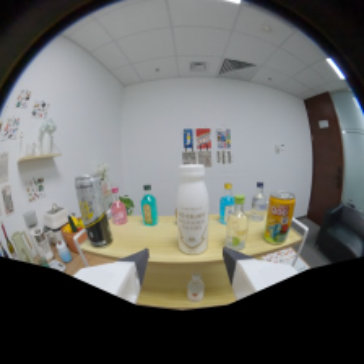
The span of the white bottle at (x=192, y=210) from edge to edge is 1.9 inches.
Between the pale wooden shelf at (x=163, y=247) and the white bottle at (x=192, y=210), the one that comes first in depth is the white bottle.
